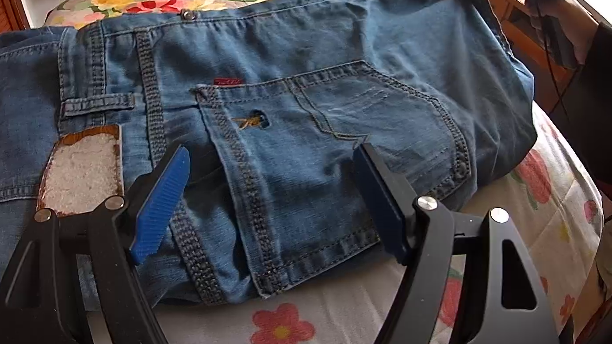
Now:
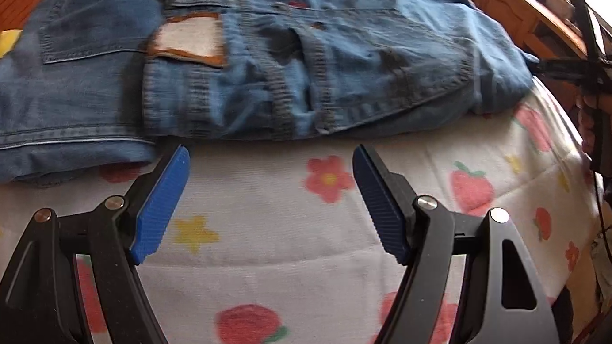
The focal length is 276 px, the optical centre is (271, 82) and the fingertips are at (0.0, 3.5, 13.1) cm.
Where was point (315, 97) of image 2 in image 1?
[252, 258]
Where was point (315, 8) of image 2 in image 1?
[251, 82]
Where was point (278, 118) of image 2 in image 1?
[205, 297]
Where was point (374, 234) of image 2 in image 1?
out of view
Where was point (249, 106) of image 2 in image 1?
[163, 292]
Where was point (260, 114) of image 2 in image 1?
[182, 295]
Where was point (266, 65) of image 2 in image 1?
[179, 226]
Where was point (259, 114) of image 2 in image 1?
[181, 296]
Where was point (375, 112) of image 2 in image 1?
[336, 258]
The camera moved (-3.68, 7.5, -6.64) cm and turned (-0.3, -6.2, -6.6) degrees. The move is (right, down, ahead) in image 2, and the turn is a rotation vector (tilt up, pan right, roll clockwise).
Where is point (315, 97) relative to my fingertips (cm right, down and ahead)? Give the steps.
In image 1: (252, 258)
Lens distortion: too large to triangulate
Estimated depth ≈ 19.4 cm
Right of the camera = (x - centre x) · depth / focal length = (315 - 271) · 19.4 / 276 = 3.1 cm
Down from the camera = (y - centre y) · depth / focal length = (97 - 82) · 19.4 / 276 = 1.1 cm
From the fingertips = (right, down, depth) - fingertips = (3.1, 1.1, 19.4) - (0.0, 3.5, 13.1) = (3.1, -2.4, 6.3) cm
Between the fingers? no
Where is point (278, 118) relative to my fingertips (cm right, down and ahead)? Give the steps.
In image 1: (205, 297)
Lens distortion: too large to triangulate
Estimated depth ≈ 17.7 cm
Right of the camera = (x - centre x) · depth / focal length = (278 - 271) · 17.7 / 276 = 0.4 cm
Down from the camera = (y - centre y) · depth / focal length = (118 - 82) · 17.7 / 276 = 2.3 cm
From the fingertips = (right, down, depth) - fingertips = (0.4, 2.3, 17.7) - (0.0, 3.5, 13.1) = (0.4, -1.2, 4.6) cm
Between the fingers? no
